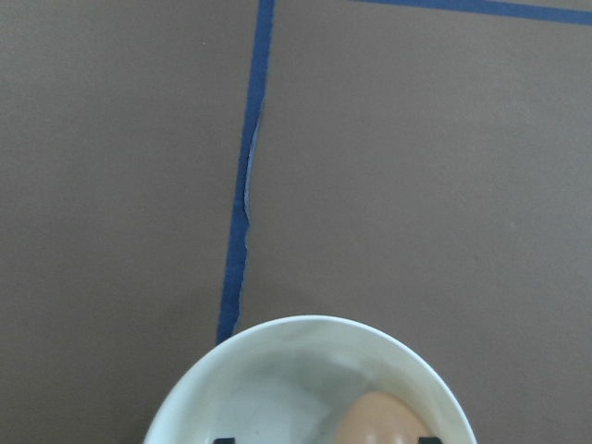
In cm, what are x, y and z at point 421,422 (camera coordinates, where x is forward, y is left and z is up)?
(18.6, -5.4, -8.6)

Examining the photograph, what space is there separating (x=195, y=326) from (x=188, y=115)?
0.365ft

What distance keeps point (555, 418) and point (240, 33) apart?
0.840 feet

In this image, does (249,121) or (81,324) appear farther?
(249,121)

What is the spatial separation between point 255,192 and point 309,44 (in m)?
0.09

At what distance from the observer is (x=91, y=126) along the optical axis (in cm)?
22.7

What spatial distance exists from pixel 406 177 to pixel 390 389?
107mm

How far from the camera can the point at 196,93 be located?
235 millimetres

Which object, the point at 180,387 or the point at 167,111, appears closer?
the point at 180,387

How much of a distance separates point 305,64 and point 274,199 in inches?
3.23

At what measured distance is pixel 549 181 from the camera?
23.3 cm

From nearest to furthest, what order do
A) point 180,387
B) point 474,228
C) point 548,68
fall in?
point 180,387 → point 474,228 → point 548,68

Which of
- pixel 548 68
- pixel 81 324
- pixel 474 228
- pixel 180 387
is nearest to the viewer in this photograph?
pixel 180 387

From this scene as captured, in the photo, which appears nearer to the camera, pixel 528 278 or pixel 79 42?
pixel 528 278

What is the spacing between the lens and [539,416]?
0.20 m

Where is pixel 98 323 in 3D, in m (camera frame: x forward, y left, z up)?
(0.203, 0.093, -0.047)

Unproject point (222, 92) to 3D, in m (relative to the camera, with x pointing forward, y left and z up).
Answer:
(0.236, 0.040, 0.073)

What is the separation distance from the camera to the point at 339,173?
0.23 meters

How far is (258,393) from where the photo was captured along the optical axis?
0.647ft

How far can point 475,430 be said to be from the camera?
19.9 cm

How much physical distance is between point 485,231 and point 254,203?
4.73 inches

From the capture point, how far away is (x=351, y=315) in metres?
0.21

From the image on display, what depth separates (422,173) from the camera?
23.0 cm
